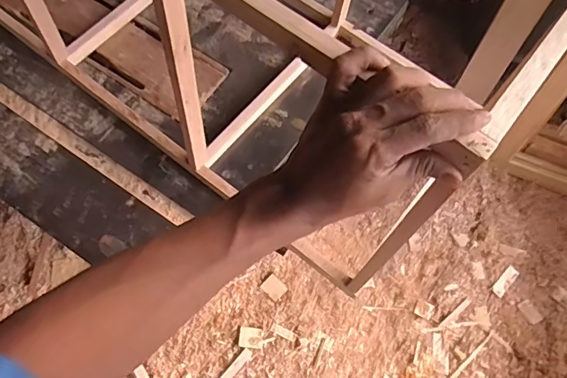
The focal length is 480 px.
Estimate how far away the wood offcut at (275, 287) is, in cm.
138.7
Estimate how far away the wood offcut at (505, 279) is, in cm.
146.2
